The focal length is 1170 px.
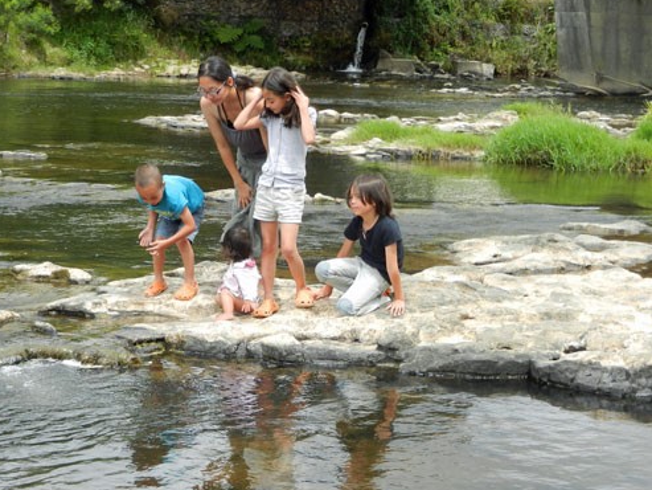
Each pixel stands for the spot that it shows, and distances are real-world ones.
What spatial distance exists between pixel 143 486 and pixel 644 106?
73.8 feet

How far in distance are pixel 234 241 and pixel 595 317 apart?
7.23 ft

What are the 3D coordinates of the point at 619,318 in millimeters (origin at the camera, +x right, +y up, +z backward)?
(1675, -419, -6667)

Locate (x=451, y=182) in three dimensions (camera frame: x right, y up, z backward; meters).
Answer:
(1.58, 0.79, -14.66)

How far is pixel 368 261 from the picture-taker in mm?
6866

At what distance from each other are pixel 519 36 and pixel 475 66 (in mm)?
3341

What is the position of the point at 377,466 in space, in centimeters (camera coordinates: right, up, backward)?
(23, -97, -510)

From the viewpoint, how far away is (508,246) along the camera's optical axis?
30.4 feet

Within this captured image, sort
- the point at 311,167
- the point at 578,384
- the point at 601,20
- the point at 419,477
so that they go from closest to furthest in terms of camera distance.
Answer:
1. the point at 419,477
2. the point at 578,384
3. the point at 311,167
4. the point at 601,20

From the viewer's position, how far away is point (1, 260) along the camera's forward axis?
8856 mm

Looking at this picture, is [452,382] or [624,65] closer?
[452,382]

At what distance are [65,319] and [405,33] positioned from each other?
33.9 meters

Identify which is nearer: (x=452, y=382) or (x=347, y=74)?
(x=452, y=382)

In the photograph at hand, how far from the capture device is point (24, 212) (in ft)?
37.1

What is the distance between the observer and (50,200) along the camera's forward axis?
1205cm

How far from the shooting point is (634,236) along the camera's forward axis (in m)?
10.8

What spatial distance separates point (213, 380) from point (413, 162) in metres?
10.9

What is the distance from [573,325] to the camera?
6601mm

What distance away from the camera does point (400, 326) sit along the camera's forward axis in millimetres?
6634

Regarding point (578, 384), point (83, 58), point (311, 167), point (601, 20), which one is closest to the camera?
point (578, 384)

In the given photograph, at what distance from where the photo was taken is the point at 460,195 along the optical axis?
13.5 meters

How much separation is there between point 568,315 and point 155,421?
259 cm

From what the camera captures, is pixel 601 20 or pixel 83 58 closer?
pixel 601 20
